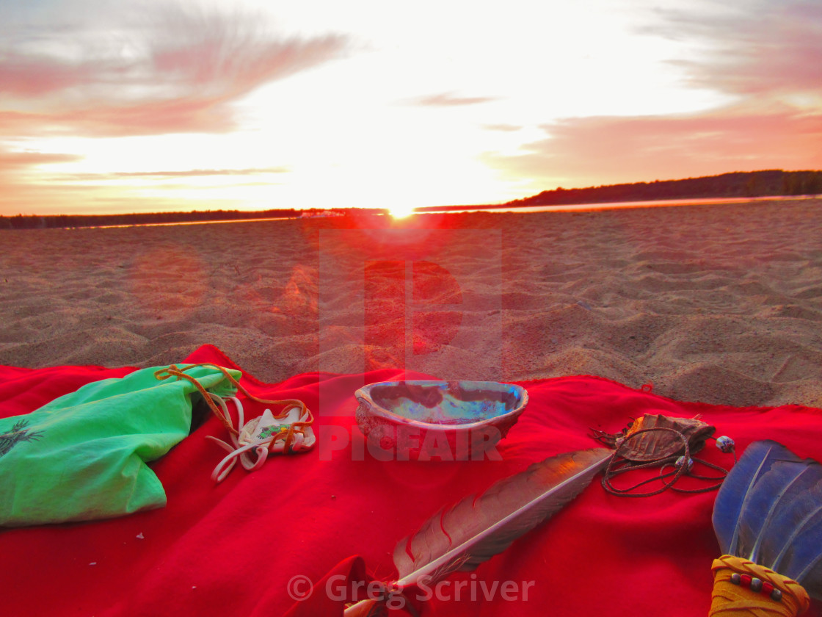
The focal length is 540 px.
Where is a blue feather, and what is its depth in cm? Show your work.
Pixel: (740, 492)
Endpoints: (719, 547), (762, 441)
Size in the image = √((762 − 719)² + (547 − 441)²) = 114 px
Real size ≈ 7.8 cm
Depth = focal length × real size / size in the image = 540 × 7.8 / 114 = 36.9 cm
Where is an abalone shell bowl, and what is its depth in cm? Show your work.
Pixel: (438, 418)
Endpoints: (357, 421), (524, 410)
Size in the image = √((524 − 357)² + (421 − 410)²) = 167 px
Real size ≈ 13.9 cm
Depth = focal length × real size / size in the image = 540 × 13.9 / 167 = 44.9 cm
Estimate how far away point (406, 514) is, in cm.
39.9
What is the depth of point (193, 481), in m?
0.440
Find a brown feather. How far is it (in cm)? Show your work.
Pixel: (494, 518)
Endpoints: (398, 571), (612, 452)
Size in the image = √((612 − 398)² + (571 − 452)²) = 245 px
Real size ≈ 16.7 cm
Depth = focal length × real size / size in the image = 540 × 16.7 / 245 = 36.8 cm
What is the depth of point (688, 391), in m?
0.600
